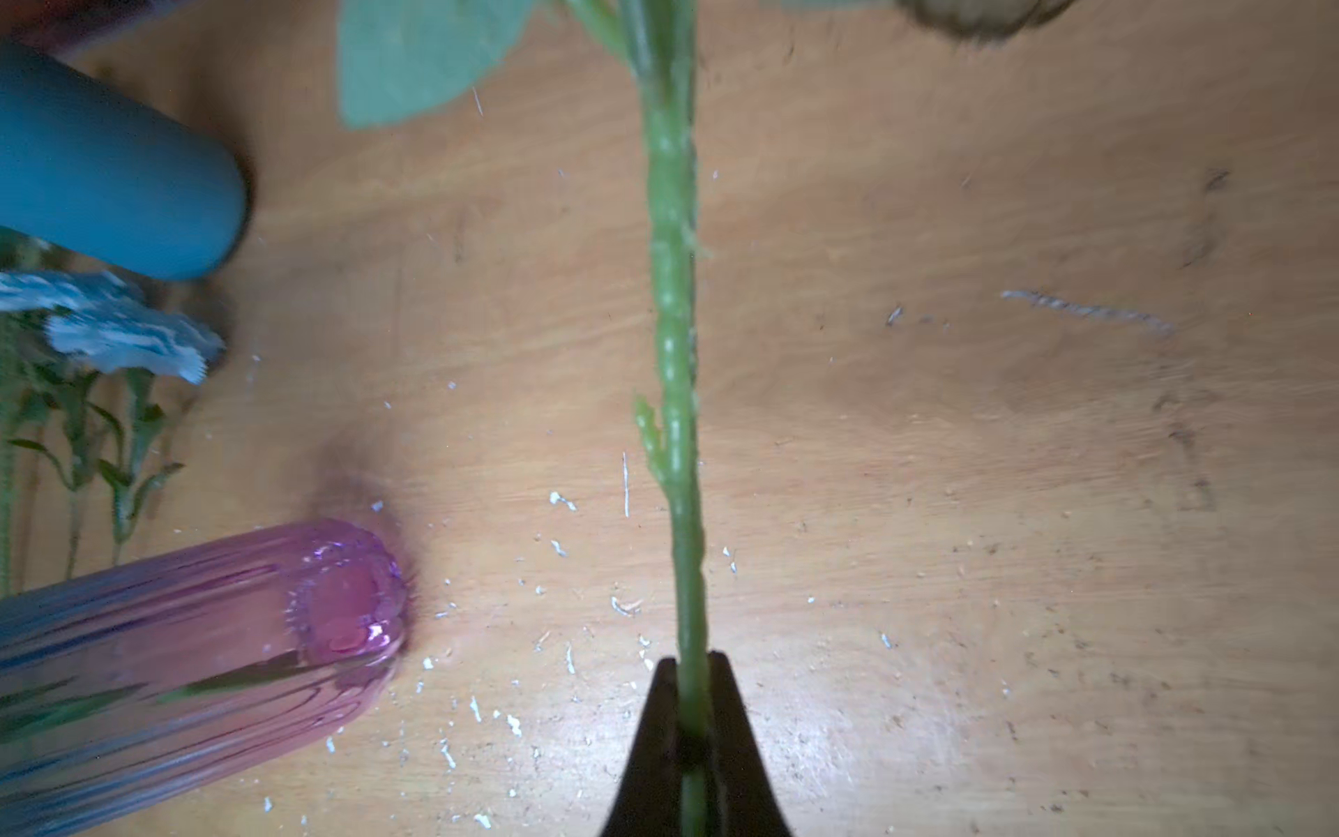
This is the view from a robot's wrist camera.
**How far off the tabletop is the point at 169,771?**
Approx. 0.10 meters.

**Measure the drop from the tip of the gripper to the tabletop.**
Approx. 0.14 meters.

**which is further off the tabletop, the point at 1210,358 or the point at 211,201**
The point at 211,201.

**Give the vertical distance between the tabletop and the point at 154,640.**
Approx. 0.10 meters.

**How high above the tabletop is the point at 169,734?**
Approx. 0.10 meters.

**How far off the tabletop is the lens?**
Approx. 0.23 meters.

